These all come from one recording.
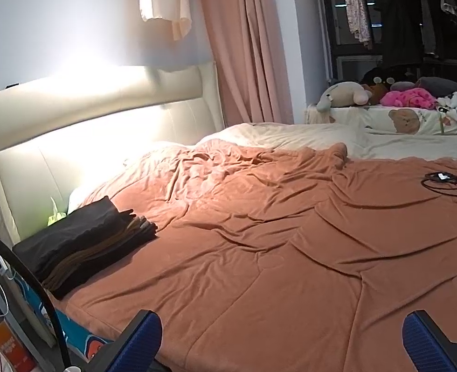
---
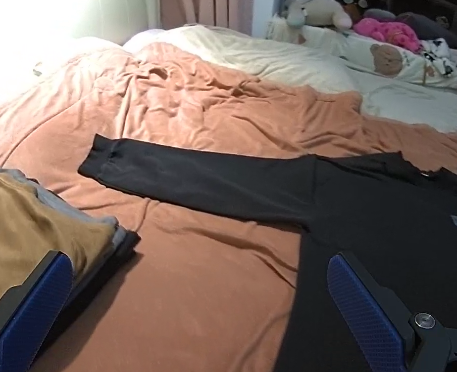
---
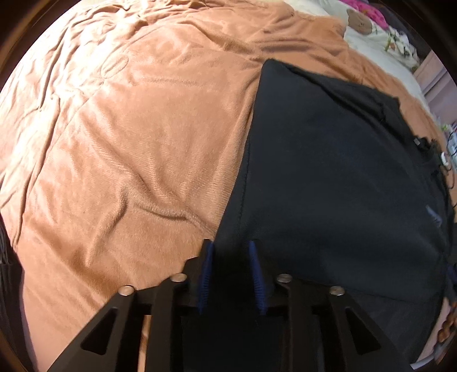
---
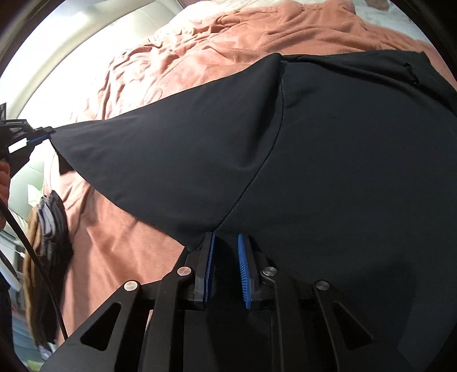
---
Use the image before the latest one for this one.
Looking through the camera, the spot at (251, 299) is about 11.0 cm away.
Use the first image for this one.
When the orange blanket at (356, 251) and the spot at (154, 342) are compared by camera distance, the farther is the orange blanket at (356, 251).
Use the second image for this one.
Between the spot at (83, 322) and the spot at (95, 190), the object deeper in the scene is the spot at (95, 190).
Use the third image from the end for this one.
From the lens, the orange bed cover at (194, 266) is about 41.7 cm away.
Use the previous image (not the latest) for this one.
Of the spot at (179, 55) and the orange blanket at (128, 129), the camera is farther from the spot at (179, 55).
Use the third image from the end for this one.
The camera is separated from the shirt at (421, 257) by 45.8 cm.
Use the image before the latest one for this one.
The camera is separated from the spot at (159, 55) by 18.2 cm.
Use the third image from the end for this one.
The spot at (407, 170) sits 65.0 cm from the camera.
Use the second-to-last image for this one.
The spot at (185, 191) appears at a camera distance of 13.6 cm.
